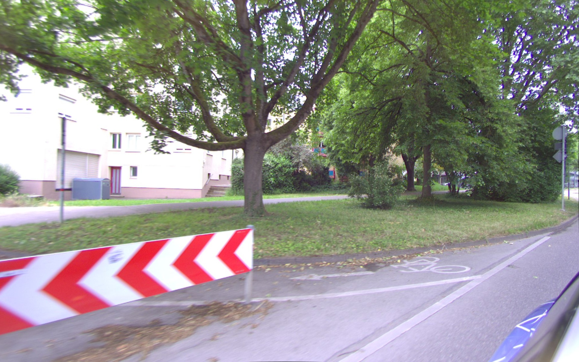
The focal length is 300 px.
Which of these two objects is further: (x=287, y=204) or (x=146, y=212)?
(x=287, y=204)

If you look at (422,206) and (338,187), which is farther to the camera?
(338,187)

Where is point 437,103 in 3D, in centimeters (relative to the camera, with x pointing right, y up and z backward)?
(627, 294, -1240)

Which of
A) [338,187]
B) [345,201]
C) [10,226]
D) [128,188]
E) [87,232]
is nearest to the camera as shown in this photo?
[87,232]

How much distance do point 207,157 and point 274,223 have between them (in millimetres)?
16594

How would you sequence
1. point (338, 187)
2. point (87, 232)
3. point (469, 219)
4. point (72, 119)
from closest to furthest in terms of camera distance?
point (87, 232) < point (469, 219) < point (72, 119) < point (338, 187)

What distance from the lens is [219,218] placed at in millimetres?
8595

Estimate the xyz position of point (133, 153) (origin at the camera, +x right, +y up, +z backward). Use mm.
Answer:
(-11479, 1752, -22631)

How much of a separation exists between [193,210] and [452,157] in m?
9.67

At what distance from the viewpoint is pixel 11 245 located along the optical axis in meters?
5.85

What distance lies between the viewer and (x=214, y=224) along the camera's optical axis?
7.74 metres

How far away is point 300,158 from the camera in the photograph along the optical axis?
971 inches

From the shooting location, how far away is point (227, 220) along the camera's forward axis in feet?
26.6

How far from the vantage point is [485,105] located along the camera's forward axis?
12218 millimetres

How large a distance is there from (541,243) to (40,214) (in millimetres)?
14841

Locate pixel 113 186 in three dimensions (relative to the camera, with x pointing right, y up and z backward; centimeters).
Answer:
(-1326, -68, -2310)

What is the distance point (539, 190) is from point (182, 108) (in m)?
19.6

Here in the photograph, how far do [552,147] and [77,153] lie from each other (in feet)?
95.4

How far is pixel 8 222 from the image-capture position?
349 inches

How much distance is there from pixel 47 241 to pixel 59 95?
16.4 metres

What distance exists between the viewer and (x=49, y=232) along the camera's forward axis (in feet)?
22.7

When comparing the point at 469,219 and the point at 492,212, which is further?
the point at 492,212

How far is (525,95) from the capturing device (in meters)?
18.6
